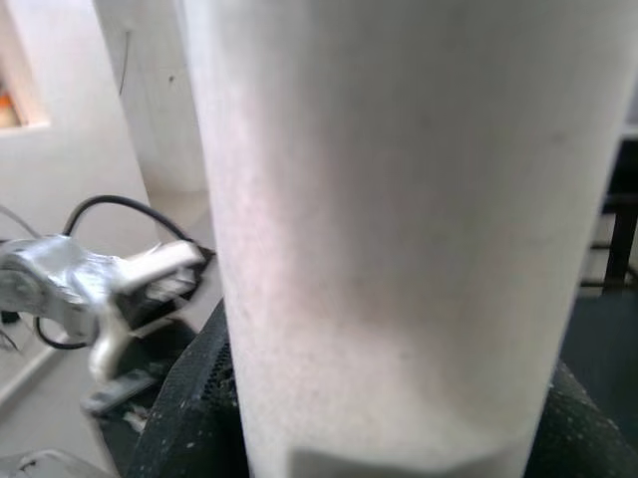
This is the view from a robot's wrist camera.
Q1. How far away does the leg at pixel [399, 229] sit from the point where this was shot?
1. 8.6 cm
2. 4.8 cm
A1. 2

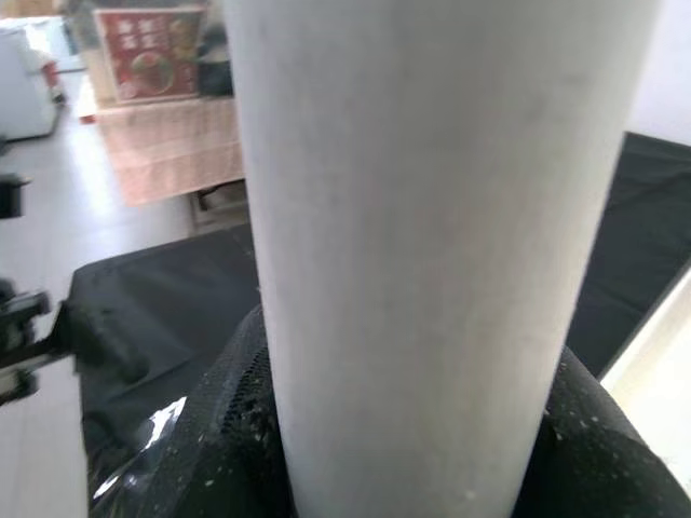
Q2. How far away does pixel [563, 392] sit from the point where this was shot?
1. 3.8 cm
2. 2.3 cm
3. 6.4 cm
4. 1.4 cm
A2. 3

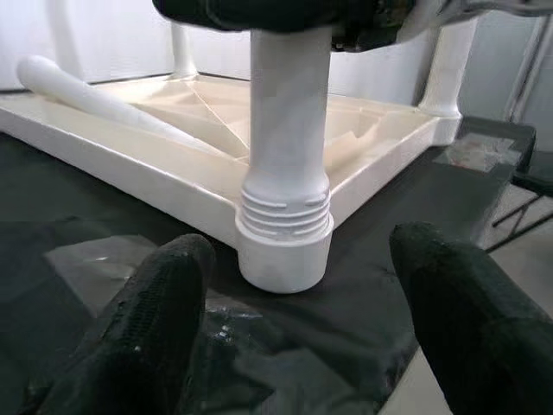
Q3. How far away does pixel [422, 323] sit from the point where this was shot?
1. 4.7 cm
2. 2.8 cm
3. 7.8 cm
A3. 3

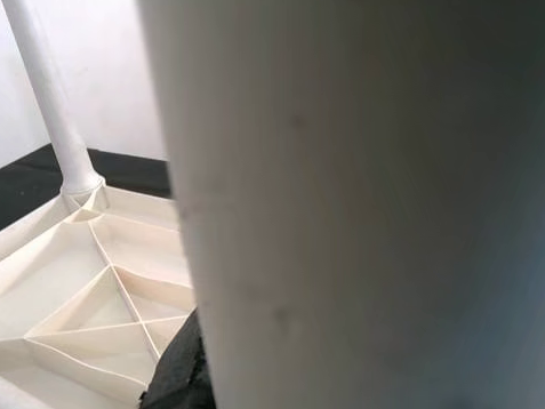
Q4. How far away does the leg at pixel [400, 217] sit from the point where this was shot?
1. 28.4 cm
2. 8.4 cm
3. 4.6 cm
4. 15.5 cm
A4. 3

